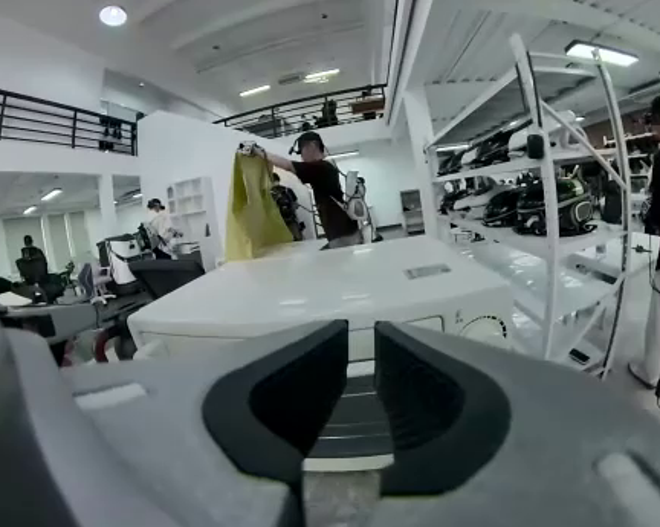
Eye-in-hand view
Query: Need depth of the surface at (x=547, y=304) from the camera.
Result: 32.4 inches
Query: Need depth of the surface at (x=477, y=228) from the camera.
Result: 59.2 inches
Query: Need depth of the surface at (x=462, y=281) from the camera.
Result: 7.8 inches
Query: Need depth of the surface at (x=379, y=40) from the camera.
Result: 147.1 inches
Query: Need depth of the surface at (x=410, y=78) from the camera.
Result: 74.1 inches
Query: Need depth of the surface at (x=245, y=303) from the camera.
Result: 10.1 inches
